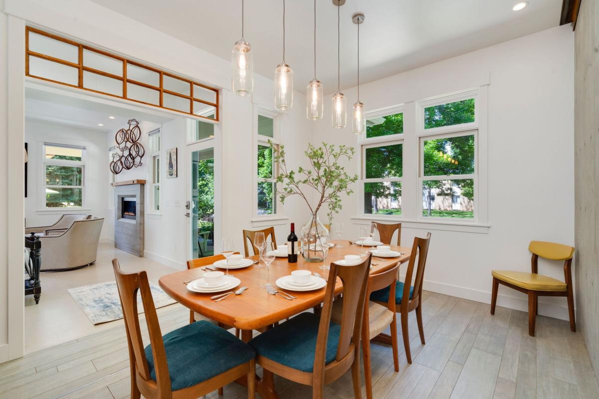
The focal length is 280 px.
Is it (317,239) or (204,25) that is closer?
(317,239)

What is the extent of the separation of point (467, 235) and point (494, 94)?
1.68m

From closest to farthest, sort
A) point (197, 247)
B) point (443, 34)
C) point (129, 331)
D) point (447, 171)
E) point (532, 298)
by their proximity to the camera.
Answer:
point (129, 331), point (532, 298), point (443, 34), point (447, 171), point (197, 247)

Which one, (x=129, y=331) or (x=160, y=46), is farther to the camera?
(x=160, y=46)

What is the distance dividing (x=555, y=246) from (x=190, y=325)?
3.41 m

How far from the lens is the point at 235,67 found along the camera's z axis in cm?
186

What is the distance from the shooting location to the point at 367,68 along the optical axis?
3.77 meters

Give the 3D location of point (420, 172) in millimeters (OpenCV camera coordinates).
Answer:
(1662, -372, 3809)

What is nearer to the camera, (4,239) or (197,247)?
(4,239)

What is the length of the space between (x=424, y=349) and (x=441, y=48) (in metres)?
3.24

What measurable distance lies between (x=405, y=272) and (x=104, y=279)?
452 cm

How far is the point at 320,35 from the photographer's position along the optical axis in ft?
9.84

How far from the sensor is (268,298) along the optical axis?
137cm

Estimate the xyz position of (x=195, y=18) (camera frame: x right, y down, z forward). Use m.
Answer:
(-1.03, -1.80, 2.74)

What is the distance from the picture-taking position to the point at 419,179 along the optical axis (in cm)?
379

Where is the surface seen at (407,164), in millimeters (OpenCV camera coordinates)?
(1503, -488, 3859)

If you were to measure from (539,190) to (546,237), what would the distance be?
0.50 m

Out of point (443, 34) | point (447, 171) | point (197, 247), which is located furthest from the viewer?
point (197, 247)

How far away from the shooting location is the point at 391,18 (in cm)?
271

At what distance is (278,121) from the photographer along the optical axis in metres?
4.46

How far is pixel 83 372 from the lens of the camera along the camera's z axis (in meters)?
1.98

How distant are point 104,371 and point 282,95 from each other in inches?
93.8

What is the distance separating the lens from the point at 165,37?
3.04 meters
